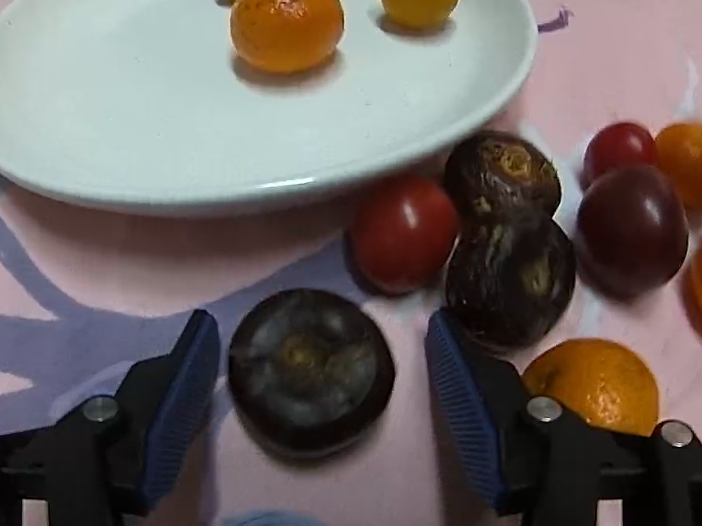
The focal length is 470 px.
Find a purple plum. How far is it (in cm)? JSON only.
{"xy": [632, 229], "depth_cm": 11.4}
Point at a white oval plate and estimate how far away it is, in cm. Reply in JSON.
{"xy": [108, 79], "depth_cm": 19.4}
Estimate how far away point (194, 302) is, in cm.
13.4
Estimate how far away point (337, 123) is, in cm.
17.2
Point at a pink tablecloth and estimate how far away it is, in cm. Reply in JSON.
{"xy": [615, 18], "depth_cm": 24.1}
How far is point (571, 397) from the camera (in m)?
0.086
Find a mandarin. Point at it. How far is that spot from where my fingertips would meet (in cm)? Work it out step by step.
Where the fingertips would meet: at (321, 320), depth ~ 13.1 cm
Mandarin: at (288, 23), depth ~ 16.7 cm
Ahead = object depth - fingertip depth = 16.7 - 13.1 = 3.6 cm
Right of the fingertips ~ -1.2 cm
Down from the fingertips ~ -9.9 cm
Straight-line distance = sqrt(ahead**2 + right**2 + down**2) = sqrt(3.6**2 + (-1.2)**2 + (-9.9)**2) = 10.6 cm
